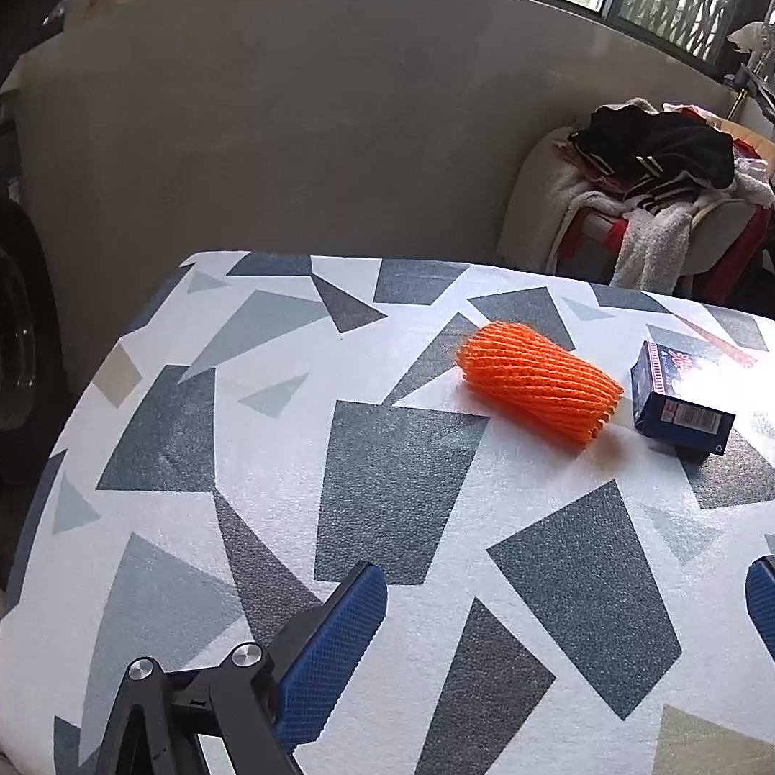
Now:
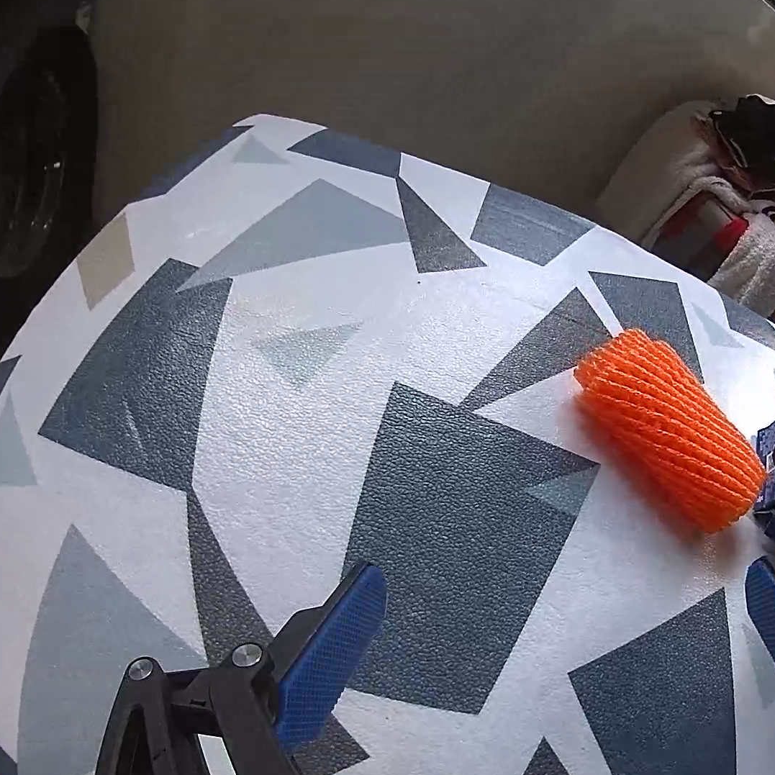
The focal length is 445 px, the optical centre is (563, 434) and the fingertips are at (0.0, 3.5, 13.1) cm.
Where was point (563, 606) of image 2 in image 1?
[474, 507]
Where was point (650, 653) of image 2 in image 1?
[554, 530]
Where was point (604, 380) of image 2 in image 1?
[473, 358]
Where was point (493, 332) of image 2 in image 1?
[399, 356]
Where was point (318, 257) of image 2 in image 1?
[269, 341]
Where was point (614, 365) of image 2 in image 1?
[479, 346]
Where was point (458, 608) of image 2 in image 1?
[399, 518]
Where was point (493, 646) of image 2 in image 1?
[427, 538]
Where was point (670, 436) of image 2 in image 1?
[527, 378]
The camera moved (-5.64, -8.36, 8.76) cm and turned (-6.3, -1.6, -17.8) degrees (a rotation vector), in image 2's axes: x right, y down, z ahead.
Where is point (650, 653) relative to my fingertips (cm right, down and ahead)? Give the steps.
Same point in image 1: (554, 530)
Lens distortion: too large to triangulate
Depth by eye ≈ 20.2 cm
Right of the camera ≈ 4.4 cm
Down from the camera ≈ 11.1 cm
Offset = (right, down, depth) − fingertips = (4.4, 11.1, 20.2) − (0.0, 3.5, 13.1) = (4.4, 7.6, 7.1) cm
Is that point where the fingertips would close? no
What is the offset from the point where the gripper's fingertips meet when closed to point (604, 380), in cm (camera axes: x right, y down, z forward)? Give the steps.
Same point in image 1: (473, 358)
Lens distortion: small
With the camera's turn undone = (473, 358) rotated by (6.3, 1.6, 17.8) degrees = (519, 285)
Disparity in y = 285 − 380 = -95 px
Pixels from centre = 285 − 434 = -149 px
Depth = (focal length × move down − pixels from centre × move ahead) ÷ disparity = (445 × (-8.36) − (-149) × 8.76) ÷ (-95) = (-3720.2 − (-1305.24)) ÷ (-95) = -2414.96 ÷ (-95) = 25.4 cm
Right of the camera = (x − centre x) × depth ÷ focal length = (604 − 563) × 25.4 ÷ 445 = 2.3 cm
Down from the camera = (y − centre y) × depth ÷ focal length = (380 − 434) × 25.4 ÷ 445 = -3.1 cm
Offset = (right, down, depth) − fingertips = (2.3, -3.1, 25.4) − (0.0, 3.5, 13.1) = (2.3, -6.6, 12.3) cm
Is that point where the fingertips would close? no
